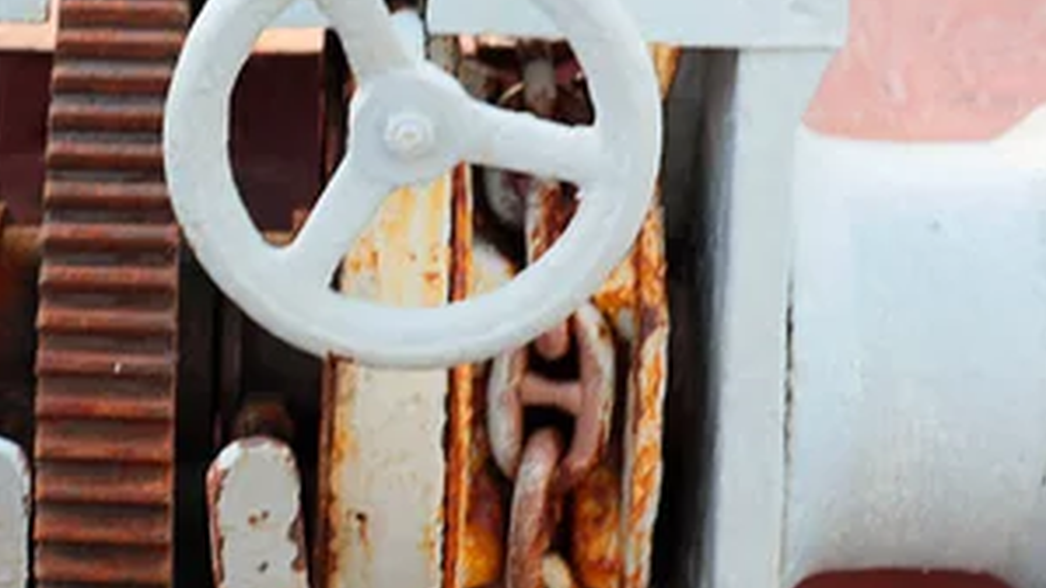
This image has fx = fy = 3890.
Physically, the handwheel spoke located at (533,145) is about 0.09 m in length.
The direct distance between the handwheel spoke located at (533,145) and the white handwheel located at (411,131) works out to 0.08 m.
